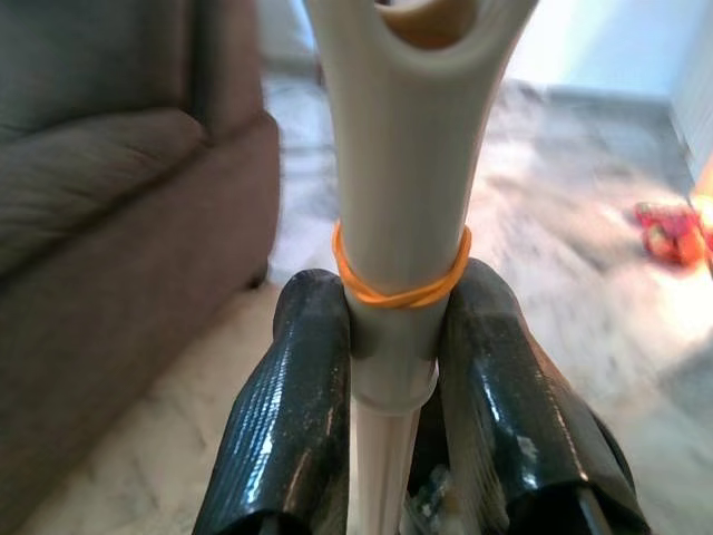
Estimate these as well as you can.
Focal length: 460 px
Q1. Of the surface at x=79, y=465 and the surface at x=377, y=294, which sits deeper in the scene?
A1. surface at x=79, y=465

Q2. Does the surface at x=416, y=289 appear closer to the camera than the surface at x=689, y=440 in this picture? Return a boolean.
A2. true

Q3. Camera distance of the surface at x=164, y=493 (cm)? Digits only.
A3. 80.6

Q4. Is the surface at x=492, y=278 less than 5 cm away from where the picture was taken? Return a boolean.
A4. false

